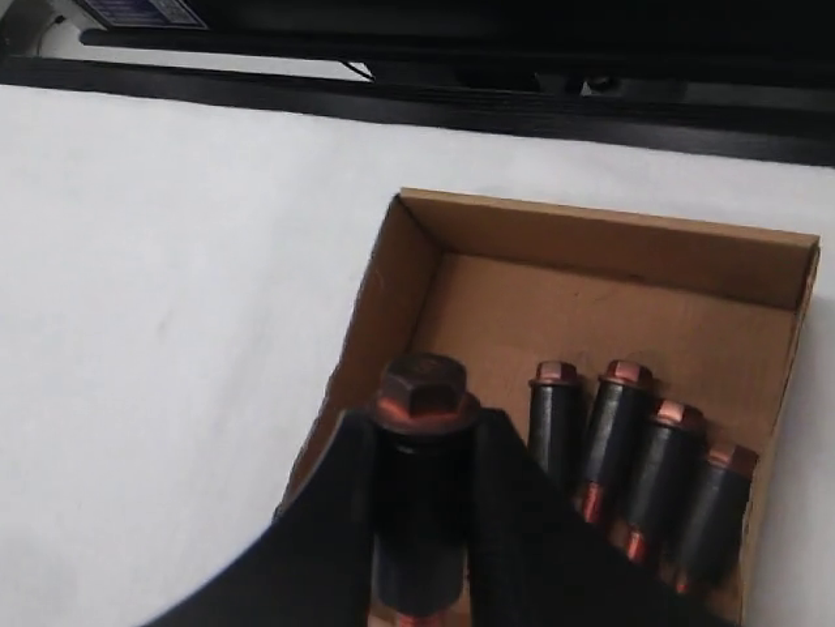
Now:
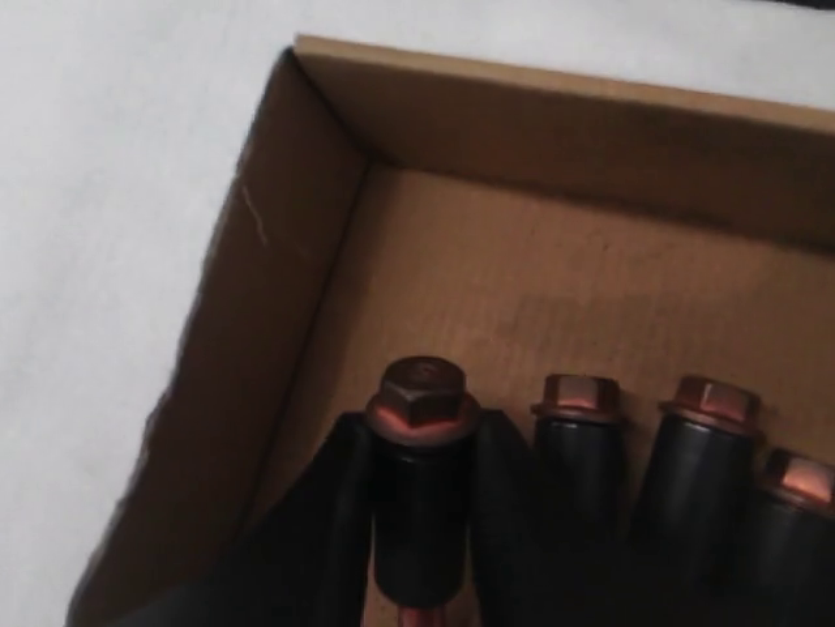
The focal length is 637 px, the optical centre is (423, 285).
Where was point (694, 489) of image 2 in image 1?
[616, 422]
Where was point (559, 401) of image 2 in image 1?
[541, 375]
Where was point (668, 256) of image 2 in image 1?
[611, 298]
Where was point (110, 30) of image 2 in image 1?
[295, 182]
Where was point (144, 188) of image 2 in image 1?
[314, 272]
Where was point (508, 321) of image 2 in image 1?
[519, 338]
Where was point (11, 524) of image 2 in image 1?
[235, 467]
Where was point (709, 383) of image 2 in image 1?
[620, 361]
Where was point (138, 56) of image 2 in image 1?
[311, 197]
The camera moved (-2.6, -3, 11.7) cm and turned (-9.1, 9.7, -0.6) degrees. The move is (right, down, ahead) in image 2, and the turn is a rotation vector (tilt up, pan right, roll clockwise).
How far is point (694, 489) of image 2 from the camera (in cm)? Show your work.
In image 1: (616, 422)
Lens distortion: small
Corrected for the turn = (616, 422) rotated by (9.1, -9.7, 0.6) degrees = (499, 317)
Disparity in x = 499 − 694 = -195 px
Pixels from centre = 499 − 423 = 76 px
Depth = (focal length × move right − pixels from centre × move ahead) / disparity = (637 × (-2.6) − 76 × 11.7) / (-195) = (-1656.2 − 889.2) / (-195) = -2545.4 / (-195) = 13.1 cm
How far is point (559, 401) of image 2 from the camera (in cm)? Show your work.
In image 1: (541, 375)
Lens distortion: small
Corrected for the turn = (541, 375) rotated by (9.1, -9.7, 0.6) degrees = (431, 273)
Disparity in x = 431 − 559 = -128 px
Pixels from centre = 431 − 423 = 8 px
Depth = (focal length × move right − pixels from centre × move ahead) / disparity = (637 × (-2.6) − 8 × 11.7) / (-128) = (-1656.2 − 93.6) / (-128) = -1749.8 / (-128) = 13.7 cm
